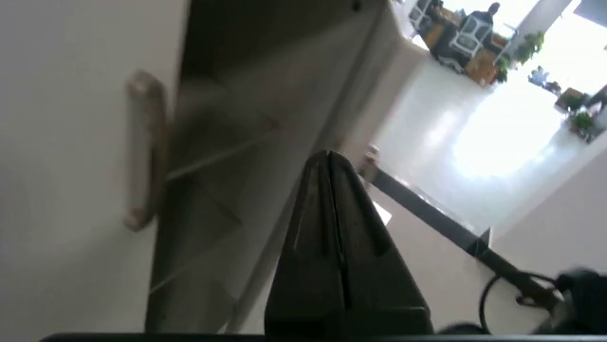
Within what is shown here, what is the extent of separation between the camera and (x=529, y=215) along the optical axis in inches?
50.38

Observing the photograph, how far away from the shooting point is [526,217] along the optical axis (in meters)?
1.286

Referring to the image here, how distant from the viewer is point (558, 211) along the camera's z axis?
120.8 cm

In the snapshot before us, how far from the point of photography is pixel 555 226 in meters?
1.221

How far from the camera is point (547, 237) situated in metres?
1.241

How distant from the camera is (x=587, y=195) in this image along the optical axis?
113.6 centimetres

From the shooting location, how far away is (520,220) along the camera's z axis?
1306 millimetres
